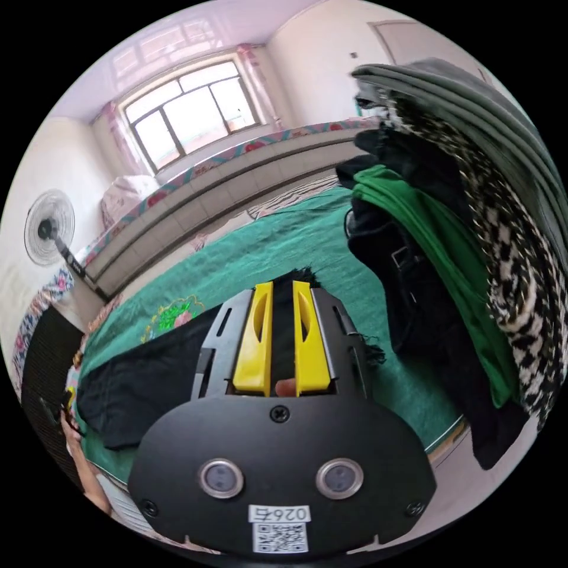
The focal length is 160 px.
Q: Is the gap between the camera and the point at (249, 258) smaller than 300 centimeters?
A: Yep.
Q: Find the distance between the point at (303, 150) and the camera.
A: 288.6 centimeters.
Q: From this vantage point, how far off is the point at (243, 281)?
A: Somewhere near 105.5 centimeters.
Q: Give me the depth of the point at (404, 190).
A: It's roughly 37.7 centimeters from the lens.
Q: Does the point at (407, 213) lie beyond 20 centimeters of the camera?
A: Yep.
